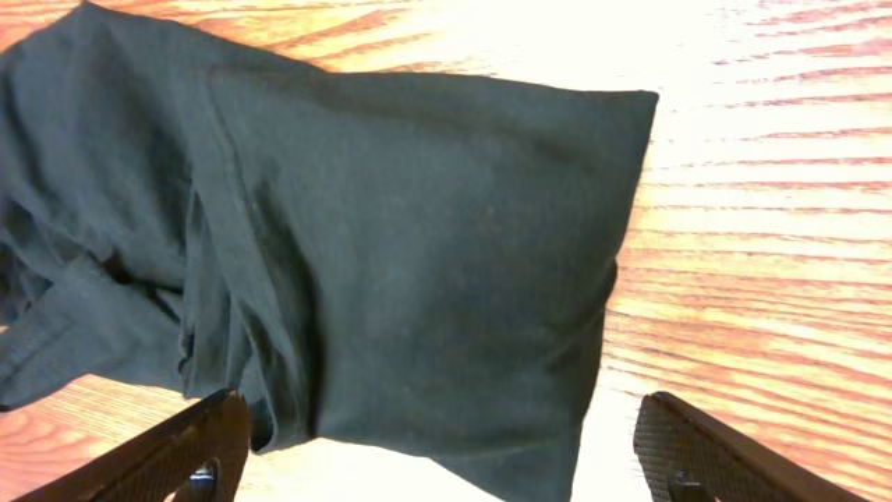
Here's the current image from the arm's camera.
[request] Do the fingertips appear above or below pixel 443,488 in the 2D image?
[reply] The fingertips appear above pixel 443,488 in the 2D image.
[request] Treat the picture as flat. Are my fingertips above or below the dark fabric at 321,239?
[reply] The fingertips appear below the dark fabric at 321,239 in the picture.
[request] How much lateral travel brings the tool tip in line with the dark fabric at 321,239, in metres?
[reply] I'd say 0.055 m to the left.
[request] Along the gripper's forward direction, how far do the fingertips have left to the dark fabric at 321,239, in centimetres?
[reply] 11.5 cm along the approach axis.
